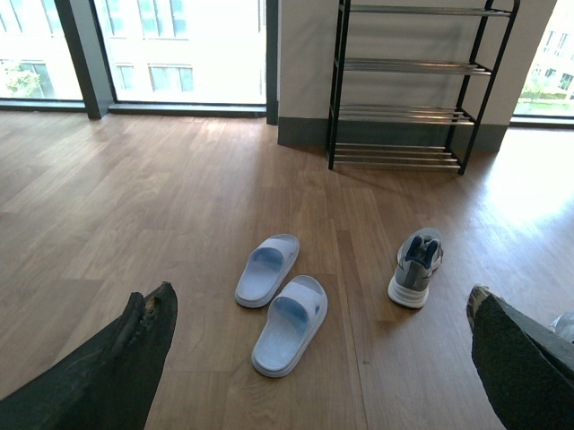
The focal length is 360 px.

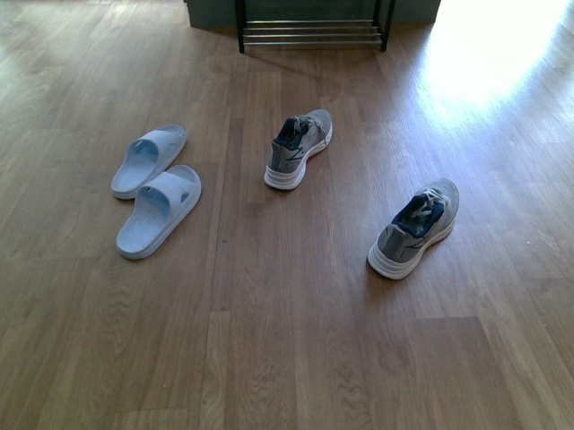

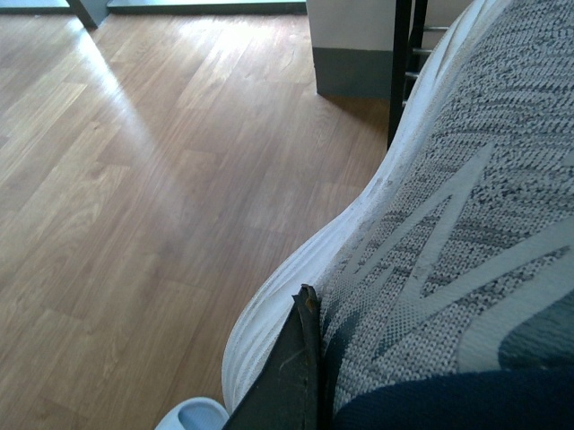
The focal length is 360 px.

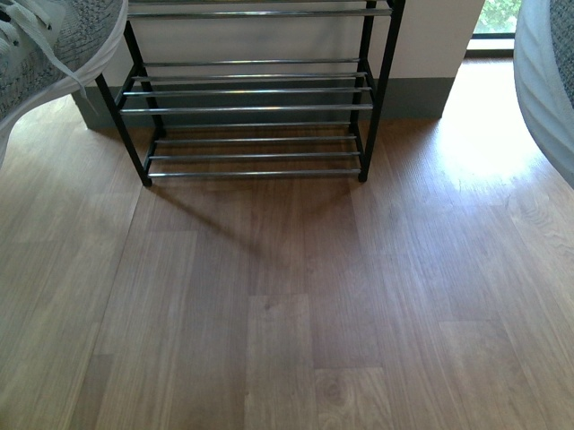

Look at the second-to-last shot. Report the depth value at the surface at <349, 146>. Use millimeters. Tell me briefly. It's roughly 741 mm from the lens.
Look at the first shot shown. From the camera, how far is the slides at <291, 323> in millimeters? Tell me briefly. Maybe 673 mm.
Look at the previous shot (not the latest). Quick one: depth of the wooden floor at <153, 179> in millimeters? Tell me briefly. 799 mm from the camera.
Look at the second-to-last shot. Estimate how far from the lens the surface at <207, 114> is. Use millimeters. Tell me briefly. That's 891 mm.
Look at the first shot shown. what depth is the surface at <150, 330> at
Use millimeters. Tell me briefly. Around 83 mm.
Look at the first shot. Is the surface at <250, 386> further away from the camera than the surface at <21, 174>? no
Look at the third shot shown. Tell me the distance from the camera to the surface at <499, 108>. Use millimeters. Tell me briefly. 86 mm.
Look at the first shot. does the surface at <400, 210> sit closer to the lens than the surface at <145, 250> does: no
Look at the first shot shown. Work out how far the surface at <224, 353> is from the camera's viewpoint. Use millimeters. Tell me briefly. Roughly 666 mm.
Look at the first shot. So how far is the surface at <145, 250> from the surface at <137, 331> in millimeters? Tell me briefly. ~881 mm
